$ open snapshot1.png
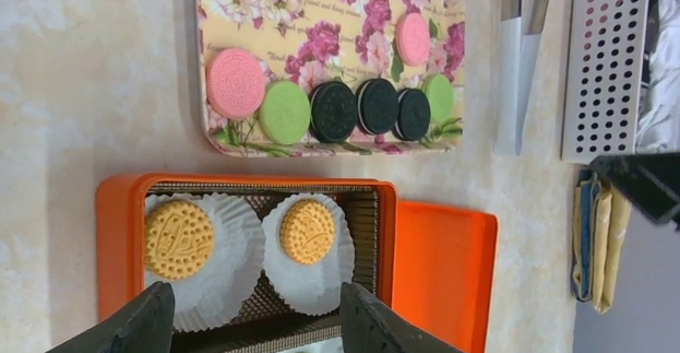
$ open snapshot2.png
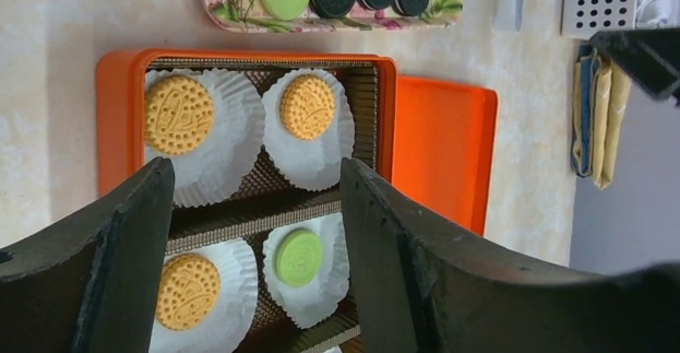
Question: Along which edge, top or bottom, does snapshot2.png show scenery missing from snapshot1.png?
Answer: bottom

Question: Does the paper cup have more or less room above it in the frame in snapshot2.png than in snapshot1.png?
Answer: less

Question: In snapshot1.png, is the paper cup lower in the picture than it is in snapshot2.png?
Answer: yes

